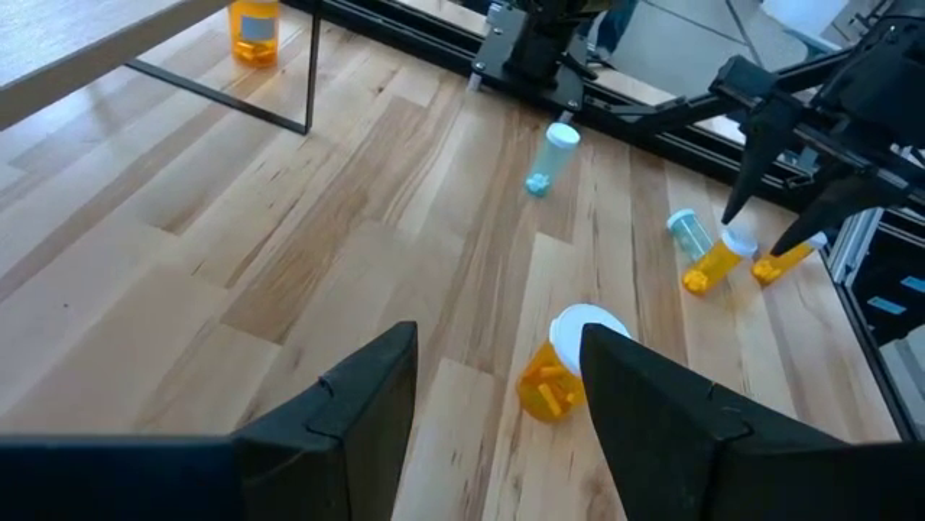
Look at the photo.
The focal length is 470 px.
The gap from the gripper tips to the slim orange bottle at (262, 35) is around 41.3cm.
The hand-frame displacement from the fingertips to the white cap at (567, 349) is 4.1cm right, 6.7cm down and 11.3cm forward.
